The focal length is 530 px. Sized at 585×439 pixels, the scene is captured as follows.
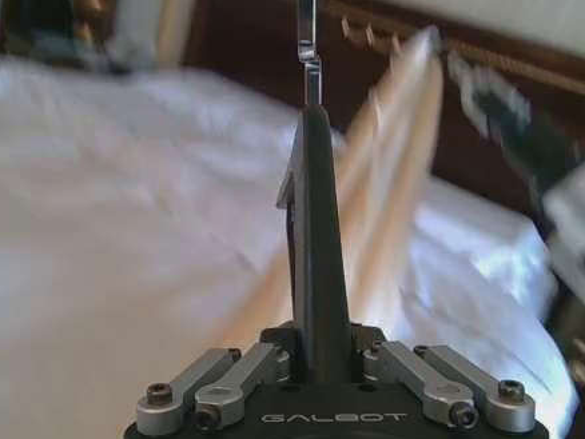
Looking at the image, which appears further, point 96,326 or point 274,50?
point 274,50

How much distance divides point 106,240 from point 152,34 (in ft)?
6.426

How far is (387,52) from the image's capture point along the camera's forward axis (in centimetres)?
194.0

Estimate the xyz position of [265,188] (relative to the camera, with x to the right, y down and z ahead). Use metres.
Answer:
(-0.067, -0.075, 1.281)

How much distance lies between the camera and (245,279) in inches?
39.05

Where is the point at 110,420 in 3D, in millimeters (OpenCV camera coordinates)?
(-221, 245, 635)

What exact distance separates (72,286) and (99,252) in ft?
0.365

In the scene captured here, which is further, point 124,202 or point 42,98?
point 42,98

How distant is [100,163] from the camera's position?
129.3cm

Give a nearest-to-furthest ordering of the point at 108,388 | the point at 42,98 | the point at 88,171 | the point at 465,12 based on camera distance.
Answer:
the point at 108,388
the point at 88,171
the point at 42,98
the point at 465,12

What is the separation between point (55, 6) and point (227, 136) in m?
2.407

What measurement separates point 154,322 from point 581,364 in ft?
3.472

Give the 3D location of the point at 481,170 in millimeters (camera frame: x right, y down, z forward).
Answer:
(655, -172, 1826)

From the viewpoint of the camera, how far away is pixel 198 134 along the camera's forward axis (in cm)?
157.3

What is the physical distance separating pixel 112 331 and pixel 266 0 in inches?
69.84

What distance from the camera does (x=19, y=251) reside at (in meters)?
0.873

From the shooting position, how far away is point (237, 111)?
1.956 metres

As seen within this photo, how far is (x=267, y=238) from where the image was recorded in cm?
108.4

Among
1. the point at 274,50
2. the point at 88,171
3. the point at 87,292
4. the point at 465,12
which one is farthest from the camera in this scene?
the point at 274,50

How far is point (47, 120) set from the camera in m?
1.461

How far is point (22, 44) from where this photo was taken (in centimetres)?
232.0

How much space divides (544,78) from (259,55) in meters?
1.133

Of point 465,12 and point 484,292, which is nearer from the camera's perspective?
point 484,292
